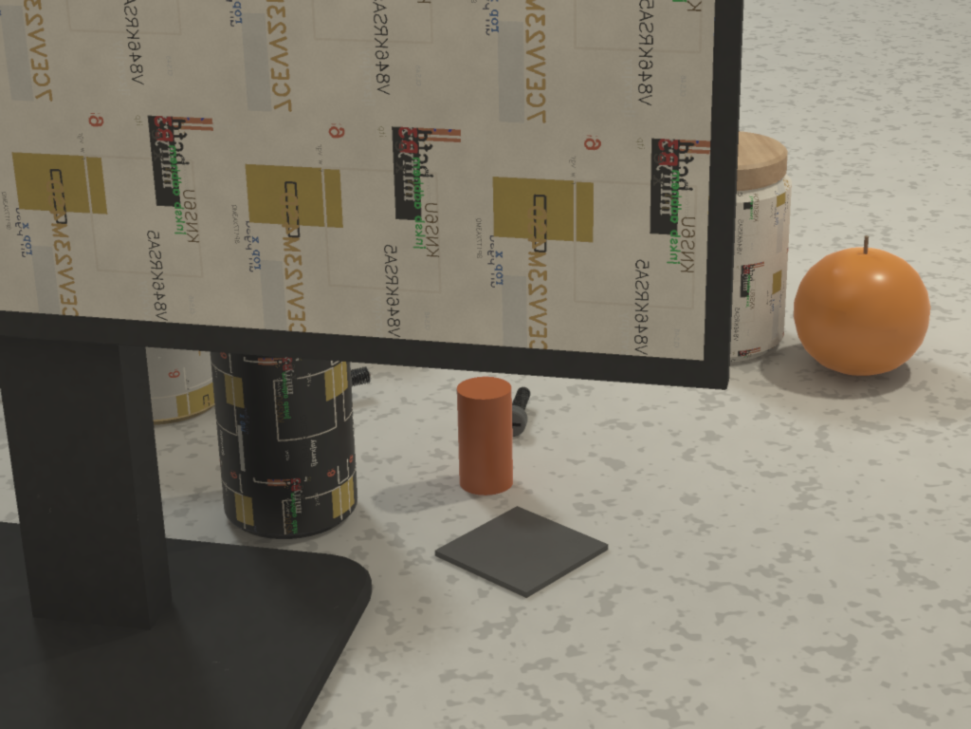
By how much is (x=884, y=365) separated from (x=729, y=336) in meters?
0.37

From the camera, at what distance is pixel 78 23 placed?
65.5 centimetres

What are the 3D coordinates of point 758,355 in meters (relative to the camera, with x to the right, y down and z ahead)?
(0.159, -0.005, 1.047)

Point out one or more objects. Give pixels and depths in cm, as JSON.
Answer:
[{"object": "tile", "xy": [522, 551], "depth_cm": 84.2}, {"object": "cylinder", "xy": [485, 435], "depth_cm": 88.6}]

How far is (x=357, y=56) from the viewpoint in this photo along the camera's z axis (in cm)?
63.6

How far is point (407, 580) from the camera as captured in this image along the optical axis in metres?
0.83

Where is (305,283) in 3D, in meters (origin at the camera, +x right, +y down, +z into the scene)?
(-0.068, -0.031, 0.677)

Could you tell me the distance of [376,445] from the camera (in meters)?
0.95

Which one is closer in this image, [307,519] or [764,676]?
[764,676]

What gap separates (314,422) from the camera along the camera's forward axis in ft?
2.75

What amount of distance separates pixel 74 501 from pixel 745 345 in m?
0.43

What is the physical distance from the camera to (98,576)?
2.516ft

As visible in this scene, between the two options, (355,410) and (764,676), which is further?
(355,410)

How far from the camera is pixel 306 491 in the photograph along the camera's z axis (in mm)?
850

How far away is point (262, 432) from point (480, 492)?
0.12m

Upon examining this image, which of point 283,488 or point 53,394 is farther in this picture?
point 283,488

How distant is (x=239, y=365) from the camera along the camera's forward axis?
0.83 m

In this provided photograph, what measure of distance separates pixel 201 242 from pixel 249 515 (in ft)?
0.70
